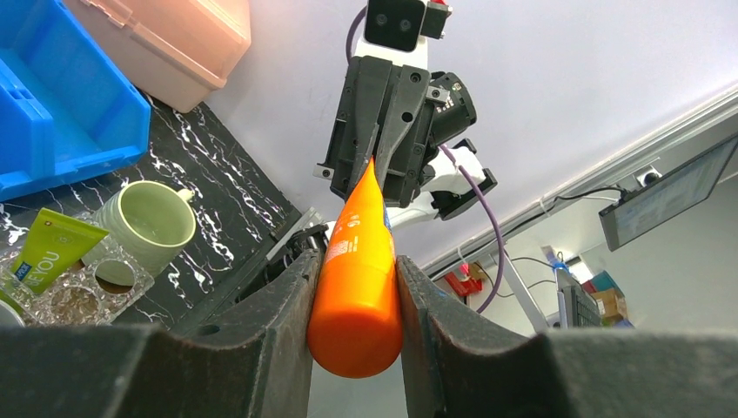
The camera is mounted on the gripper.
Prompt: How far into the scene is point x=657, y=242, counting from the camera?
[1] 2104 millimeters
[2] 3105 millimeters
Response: [2]

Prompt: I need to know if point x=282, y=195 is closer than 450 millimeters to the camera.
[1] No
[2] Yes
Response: [1]

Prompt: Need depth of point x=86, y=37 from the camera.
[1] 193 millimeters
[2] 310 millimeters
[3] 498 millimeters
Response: [3]

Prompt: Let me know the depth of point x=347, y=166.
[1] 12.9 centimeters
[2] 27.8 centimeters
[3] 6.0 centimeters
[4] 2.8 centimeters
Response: [2]

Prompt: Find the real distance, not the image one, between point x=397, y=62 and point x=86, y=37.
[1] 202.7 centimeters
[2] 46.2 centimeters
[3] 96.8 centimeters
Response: [2]

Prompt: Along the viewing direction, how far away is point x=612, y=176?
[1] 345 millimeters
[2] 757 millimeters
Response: [2]

